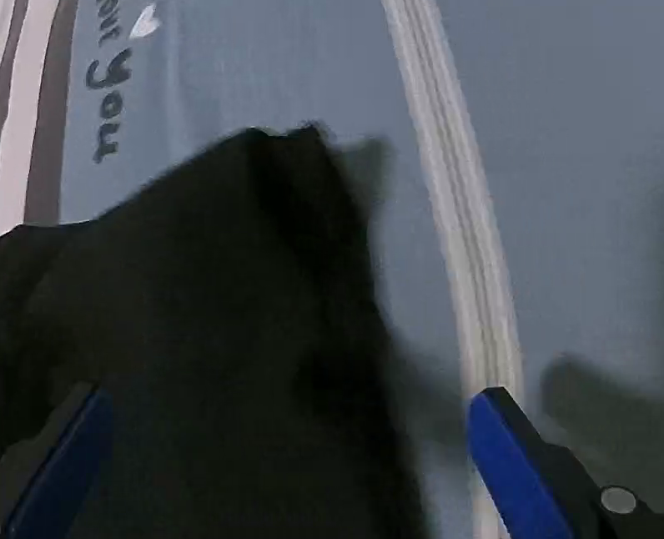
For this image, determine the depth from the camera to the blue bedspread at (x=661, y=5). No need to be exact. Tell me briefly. Depth: 0.14 m.
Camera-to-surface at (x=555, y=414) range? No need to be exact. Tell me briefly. 0.15 m.
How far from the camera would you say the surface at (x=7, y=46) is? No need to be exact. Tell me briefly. 0.38 m.
